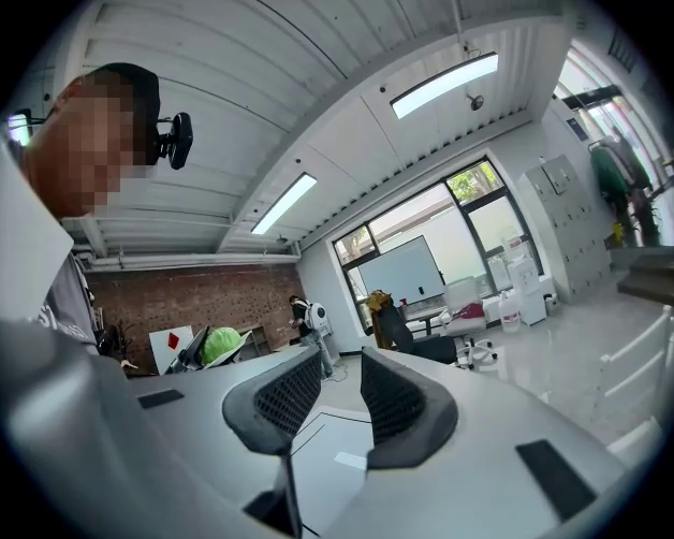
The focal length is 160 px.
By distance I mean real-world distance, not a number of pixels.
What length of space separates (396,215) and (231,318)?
11.527ft

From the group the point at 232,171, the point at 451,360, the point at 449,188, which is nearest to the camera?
the point at 451,360

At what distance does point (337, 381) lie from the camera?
2.310 m

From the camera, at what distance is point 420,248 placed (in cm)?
211.8

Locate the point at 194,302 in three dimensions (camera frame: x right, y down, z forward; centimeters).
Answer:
(-225.3, 51.5, 207.7)

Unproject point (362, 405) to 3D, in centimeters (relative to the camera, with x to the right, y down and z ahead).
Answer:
(29.1, 156.1, 154.2)

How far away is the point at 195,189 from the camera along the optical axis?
4.490ft

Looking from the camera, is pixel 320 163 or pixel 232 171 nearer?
pixel 232 171

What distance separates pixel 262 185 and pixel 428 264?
7.463 ft

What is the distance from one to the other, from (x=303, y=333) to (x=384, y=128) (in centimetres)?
306.8

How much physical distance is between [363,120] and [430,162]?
1438 mm

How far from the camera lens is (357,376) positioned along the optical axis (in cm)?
227.2

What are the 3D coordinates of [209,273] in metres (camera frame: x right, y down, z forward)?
(-2.213, 0.062, 2.422)

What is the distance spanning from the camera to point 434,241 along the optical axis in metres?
2.539

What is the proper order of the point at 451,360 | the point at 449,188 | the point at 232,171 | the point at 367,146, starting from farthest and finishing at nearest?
the point at 449,188 > the point at 367,146 > the point at 232,171 > the point at 451,360

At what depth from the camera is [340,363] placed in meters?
3.013

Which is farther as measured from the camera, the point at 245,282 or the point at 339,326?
the point at 339,326

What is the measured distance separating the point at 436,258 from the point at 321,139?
8.022 feet

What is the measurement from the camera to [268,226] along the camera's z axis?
206.9cm

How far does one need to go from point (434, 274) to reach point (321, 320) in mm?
1803

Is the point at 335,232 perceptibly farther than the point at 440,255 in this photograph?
Yes

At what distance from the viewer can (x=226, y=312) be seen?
243.1 centimetres

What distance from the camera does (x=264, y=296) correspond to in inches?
123.02
